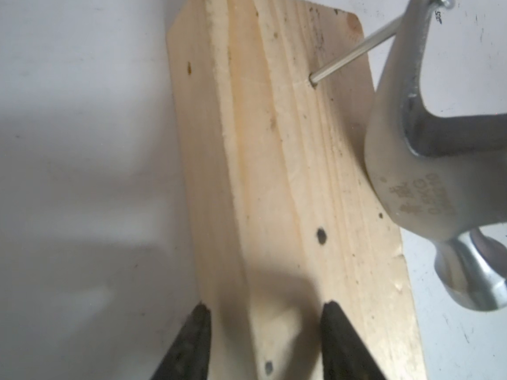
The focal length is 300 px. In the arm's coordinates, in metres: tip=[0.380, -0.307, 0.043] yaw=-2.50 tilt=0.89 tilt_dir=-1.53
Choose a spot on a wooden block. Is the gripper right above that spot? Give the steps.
Wooden block: at (296, 239)
Where the gripper would land: (263, 316)
Offset right in the image ≈ 0.007 m
Offset up in the image ≈ 0.022 m
Image right, in the arm's axes = (cos(yaw), sin(yaw)) = (cos(-2.50), sin(-2.50)) = (-0.801, -0.598)
Image up, in the arm's axes = (-sin(yaw), cos(yaw)) = (0.598, -0.801)
Move = offset right * image right + offset up * image up = 0.007 * (-0.801, -0.598) + 0.022 * (0.598, -0.801) = (0.008, -0.022) m
Target = tip + move = (0.380, -0.307) + (0.008, -0.022) = (0.388, -0.329) m
Length of the move = sqrt(0.008^2 + (-0.022)^2) = 0.023 m
Lined up (within 0.02 m)? 0.023 >= 0.02, so no
